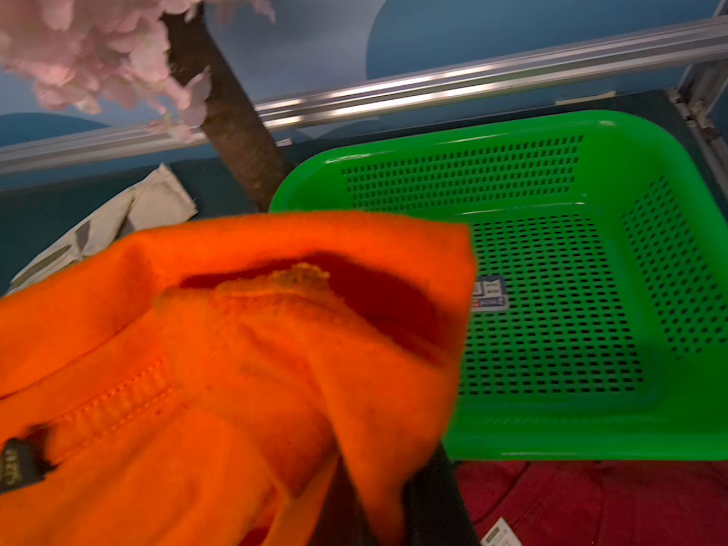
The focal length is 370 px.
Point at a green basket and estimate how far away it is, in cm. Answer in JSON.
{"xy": [594, 435], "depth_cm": 24.0}
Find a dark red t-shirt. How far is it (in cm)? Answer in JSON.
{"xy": [652, 521], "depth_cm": 27.2}
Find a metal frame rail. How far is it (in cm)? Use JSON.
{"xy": [478, 76], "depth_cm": 44.3}
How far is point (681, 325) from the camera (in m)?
0.30
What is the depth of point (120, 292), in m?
0.11
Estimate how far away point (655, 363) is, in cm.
31.8
